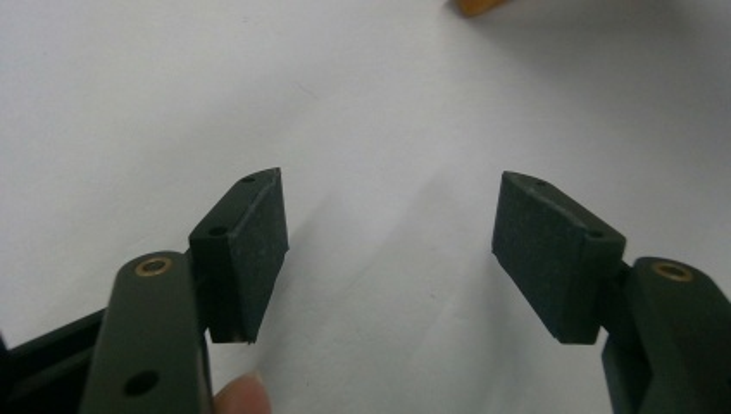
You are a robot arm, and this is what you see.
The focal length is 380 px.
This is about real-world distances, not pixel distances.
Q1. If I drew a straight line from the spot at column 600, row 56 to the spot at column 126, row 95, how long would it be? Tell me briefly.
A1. 7.7 inches or so.

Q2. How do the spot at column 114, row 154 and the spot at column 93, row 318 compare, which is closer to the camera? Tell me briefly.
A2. It's the spot at column 93, row 318.

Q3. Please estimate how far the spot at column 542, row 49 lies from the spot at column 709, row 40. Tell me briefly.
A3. Just about 3.2 inches.

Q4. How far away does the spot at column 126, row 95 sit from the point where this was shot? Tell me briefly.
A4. Looks like 5.5 inches.

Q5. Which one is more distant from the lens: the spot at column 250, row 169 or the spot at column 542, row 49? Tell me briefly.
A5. I think the spot at column 542, row 49.

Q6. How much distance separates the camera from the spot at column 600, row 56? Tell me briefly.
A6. About 6.4 inches.

